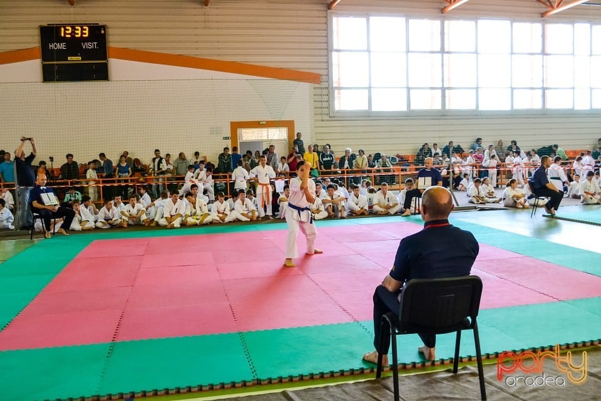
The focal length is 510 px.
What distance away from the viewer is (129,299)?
620cm

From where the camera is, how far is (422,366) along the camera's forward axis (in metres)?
4.12

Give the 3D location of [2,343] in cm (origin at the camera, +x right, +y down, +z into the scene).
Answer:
(-282, 134, 485)

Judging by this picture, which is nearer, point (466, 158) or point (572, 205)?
point (572, 205)

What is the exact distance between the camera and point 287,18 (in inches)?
718

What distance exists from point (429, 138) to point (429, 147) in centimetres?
70

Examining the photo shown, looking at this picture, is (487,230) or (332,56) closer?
(487,230)

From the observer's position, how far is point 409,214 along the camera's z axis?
13.3m

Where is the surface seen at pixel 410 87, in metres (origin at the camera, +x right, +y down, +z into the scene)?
(4.21, -4.30, 19.56)

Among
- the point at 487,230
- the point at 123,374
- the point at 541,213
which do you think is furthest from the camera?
the point at 541,213

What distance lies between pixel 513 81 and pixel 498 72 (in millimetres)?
825

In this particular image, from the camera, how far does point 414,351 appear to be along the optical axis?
438 cm

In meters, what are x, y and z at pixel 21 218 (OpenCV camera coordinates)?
(-6.63, 0.42, 12.21)

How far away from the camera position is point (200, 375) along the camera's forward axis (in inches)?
158

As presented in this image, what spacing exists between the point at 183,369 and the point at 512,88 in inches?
780

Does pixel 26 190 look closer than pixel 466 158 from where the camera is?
Yes

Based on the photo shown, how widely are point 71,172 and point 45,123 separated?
1797 millimetres

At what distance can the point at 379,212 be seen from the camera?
44.7ft

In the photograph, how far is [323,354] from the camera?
4375 mm

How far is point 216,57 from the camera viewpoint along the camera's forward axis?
57.8 ft

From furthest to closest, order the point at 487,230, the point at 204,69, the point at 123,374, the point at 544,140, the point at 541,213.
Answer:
the point at 544,140
the point at 204,69
the point at 541,213
the point at 487,230
the point at 123,374

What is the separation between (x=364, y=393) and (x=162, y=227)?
9.67m

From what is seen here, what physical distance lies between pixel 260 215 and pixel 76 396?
10.1m
